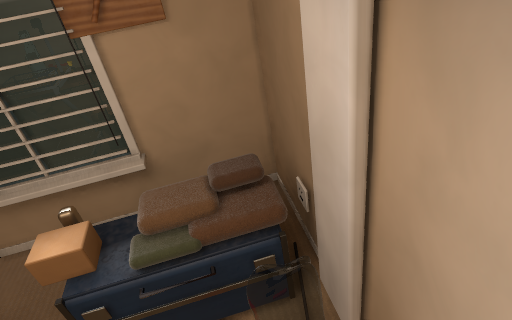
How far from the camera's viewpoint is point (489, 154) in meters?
0.631

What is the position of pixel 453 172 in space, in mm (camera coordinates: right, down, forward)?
(449, 28, 741)

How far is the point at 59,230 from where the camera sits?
1.753 m

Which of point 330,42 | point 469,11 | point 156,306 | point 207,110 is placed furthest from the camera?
point 207,110

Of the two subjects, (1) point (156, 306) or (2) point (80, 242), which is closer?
(2) point (80, 242)

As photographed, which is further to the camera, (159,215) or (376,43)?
(159,215)

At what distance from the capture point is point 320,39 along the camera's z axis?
1067mm

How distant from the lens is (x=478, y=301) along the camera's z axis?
774 millimetres

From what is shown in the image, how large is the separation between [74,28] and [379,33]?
1.878 metres

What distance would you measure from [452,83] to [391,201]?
1.583ft

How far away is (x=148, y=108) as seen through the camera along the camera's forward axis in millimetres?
2408

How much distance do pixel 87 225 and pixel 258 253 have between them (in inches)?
36.69

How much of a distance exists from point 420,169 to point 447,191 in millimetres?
98

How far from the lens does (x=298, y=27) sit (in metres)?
1.466

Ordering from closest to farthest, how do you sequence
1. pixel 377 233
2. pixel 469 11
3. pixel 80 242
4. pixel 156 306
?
pixel 469 11 → pixel 377 233 → pixel 80 242 → pixel 156 306

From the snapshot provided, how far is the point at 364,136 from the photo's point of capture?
3.444 feet

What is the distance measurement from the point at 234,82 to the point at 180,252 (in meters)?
1.349

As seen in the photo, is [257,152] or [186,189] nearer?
[186,189]

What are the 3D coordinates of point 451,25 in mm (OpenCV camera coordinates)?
(382, -263, 638)

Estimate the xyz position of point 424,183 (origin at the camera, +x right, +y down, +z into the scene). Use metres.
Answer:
(0.443, 0.062, 0.859)

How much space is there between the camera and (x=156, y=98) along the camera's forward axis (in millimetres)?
2384

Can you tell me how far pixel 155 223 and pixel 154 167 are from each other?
1053 millimetres

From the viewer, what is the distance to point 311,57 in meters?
1.187
